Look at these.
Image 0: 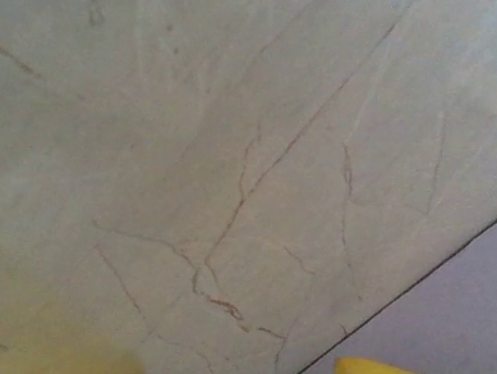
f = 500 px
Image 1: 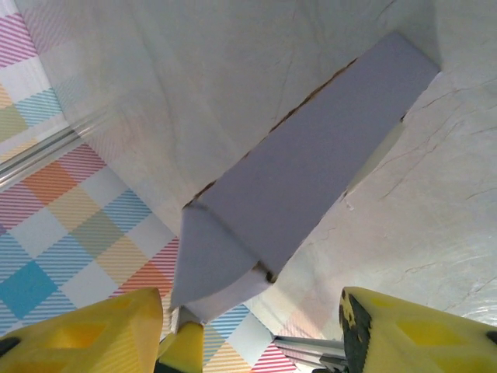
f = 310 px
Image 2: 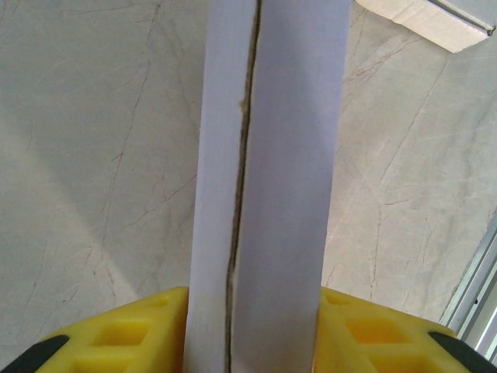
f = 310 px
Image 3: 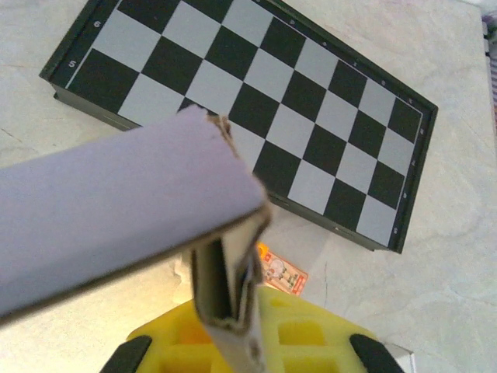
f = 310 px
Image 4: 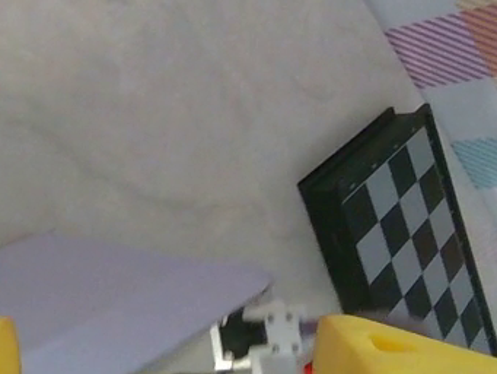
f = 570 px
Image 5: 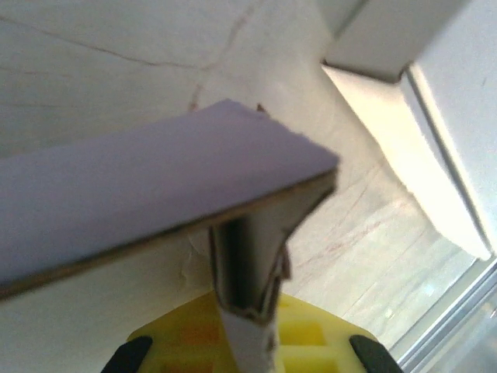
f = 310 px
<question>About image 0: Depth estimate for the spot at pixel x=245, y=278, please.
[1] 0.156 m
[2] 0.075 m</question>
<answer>2</answer>
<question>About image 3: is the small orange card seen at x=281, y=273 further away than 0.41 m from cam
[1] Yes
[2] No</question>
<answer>2</answer>
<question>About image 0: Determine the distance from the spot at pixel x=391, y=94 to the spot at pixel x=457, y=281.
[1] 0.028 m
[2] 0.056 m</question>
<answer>2</answer>
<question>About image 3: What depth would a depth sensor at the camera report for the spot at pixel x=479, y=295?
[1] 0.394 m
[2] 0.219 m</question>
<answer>1</answer>
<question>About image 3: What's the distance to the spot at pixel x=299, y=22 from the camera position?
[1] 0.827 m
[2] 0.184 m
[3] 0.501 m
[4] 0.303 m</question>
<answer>4</answer>
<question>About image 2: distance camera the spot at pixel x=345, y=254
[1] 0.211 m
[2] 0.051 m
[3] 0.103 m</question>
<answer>1</answer>
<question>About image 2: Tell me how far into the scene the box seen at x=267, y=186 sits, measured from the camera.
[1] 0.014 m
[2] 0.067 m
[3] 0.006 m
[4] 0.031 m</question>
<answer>2</answer>
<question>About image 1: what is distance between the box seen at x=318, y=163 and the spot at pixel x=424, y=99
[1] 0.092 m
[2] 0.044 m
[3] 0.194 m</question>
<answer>1</answer>
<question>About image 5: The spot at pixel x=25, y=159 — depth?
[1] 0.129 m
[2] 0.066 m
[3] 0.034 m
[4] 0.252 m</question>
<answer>2</answer>
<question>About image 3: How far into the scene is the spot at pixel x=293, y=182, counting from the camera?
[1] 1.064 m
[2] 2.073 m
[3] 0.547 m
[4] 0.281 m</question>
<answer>4</answer>
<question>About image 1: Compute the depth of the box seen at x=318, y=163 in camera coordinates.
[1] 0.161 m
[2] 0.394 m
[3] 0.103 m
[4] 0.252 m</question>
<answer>3</answer>
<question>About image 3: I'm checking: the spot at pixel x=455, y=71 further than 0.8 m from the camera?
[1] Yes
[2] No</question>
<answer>2</answer>
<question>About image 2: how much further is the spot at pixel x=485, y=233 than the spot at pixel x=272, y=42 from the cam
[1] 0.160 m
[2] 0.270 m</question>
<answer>1</answer>
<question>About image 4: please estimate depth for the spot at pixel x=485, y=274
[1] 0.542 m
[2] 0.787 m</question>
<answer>2</answer>
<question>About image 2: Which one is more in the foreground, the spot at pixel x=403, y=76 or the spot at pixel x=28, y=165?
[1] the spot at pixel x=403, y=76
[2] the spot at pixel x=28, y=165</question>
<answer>2</answer>
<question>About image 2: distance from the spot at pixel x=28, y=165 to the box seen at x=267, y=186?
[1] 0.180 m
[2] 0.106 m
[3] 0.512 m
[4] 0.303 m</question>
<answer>1</answer>
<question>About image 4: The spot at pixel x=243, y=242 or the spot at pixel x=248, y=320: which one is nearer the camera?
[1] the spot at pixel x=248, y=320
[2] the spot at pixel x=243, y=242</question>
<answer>1</answer>
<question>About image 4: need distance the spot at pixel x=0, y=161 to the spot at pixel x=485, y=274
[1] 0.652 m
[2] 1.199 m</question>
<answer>1</answer>
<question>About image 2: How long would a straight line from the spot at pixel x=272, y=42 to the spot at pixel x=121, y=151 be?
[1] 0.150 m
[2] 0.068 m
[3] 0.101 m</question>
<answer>1</answer>
